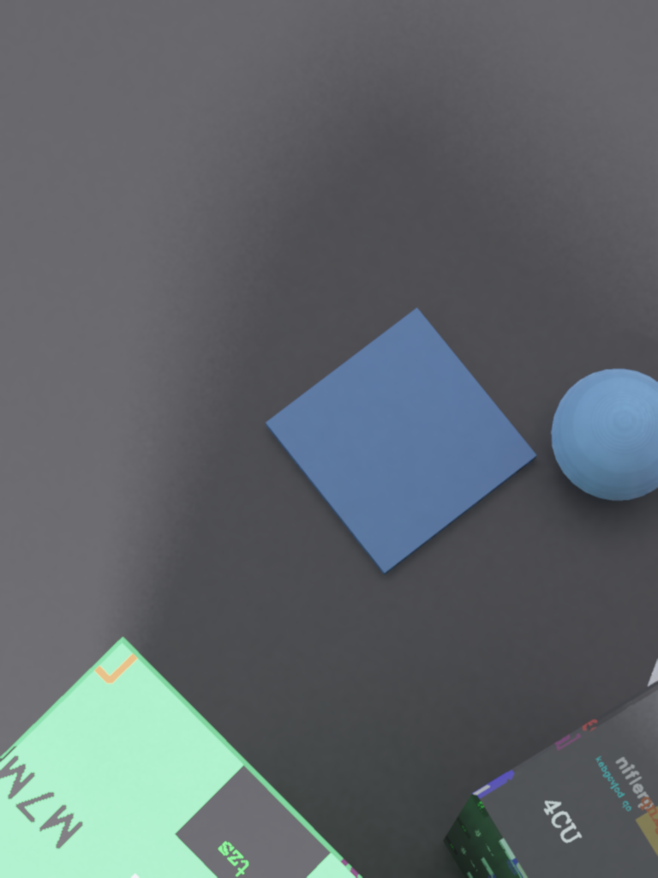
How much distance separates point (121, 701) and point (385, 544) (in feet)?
0.958

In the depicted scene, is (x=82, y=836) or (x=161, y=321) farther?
(x=161, y=321)

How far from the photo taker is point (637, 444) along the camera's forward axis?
69.9 centimetres

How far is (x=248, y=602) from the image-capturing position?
28.57 inches

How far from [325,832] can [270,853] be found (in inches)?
11.16

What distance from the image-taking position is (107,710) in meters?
0.437

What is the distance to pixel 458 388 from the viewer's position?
733 millimetres

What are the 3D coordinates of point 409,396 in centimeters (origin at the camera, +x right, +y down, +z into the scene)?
(2.2, -1.2, 73.3)

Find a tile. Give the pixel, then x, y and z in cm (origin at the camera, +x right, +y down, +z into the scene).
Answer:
(400, 441), at (2.0, 0.1, 73.0)

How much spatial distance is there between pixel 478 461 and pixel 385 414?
1.15 inches

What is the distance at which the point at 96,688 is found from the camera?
0.438 m

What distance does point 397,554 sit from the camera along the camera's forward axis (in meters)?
0.724

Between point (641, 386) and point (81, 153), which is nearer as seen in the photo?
point (641, 386)

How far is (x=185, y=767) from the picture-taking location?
17.11 inches

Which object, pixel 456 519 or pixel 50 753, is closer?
pixel 50 753

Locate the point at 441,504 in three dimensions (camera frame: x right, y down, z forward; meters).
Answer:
(0.031, 0.018, 0.726)

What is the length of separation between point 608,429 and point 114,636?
148 mm

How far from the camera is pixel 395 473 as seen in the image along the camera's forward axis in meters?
0.728
